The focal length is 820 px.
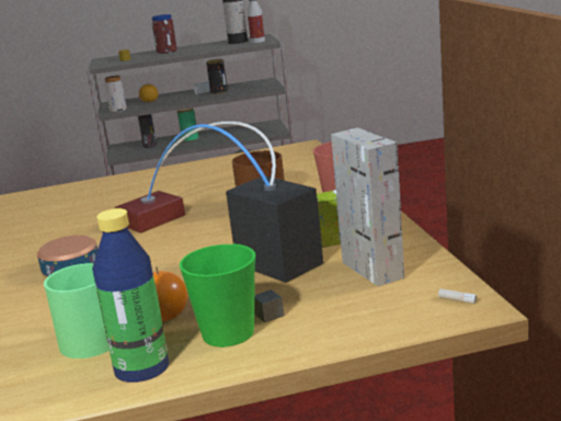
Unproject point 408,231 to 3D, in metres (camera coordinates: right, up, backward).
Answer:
(0.182, -0.031, -1.169)

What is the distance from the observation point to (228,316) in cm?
89.8

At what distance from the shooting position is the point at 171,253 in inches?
46.73

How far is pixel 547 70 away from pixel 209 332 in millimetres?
727

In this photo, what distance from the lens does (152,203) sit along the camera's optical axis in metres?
1.303

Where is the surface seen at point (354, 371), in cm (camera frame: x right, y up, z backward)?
(7.9, -17.2, -87.5)

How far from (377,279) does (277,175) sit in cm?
34.1

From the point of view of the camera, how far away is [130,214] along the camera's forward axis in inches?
50.26

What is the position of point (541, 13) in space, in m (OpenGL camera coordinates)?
(0.415, 0.313, -1.310)

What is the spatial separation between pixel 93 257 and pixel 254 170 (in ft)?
0.940

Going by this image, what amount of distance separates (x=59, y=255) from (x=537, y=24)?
0.817 meters

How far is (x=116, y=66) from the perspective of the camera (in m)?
2.855

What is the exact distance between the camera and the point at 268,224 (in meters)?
1.037

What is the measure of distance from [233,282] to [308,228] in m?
0.207

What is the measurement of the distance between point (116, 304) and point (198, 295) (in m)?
0.097

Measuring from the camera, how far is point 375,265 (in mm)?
1009

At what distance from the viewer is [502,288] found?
1.603 meters

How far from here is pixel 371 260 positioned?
1013 mm
